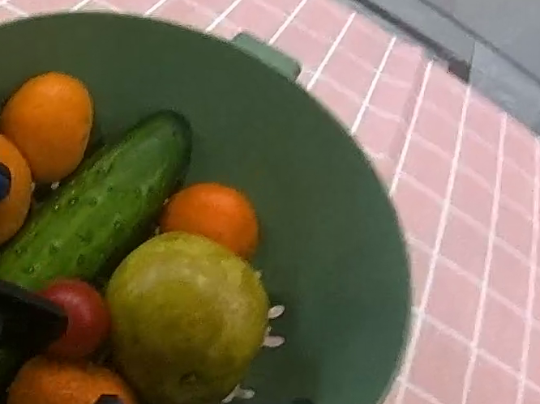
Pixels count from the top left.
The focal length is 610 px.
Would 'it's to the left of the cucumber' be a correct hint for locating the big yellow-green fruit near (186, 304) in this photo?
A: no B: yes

A

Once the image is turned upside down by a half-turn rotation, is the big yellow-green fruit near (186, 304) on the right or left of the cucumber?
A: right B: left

B

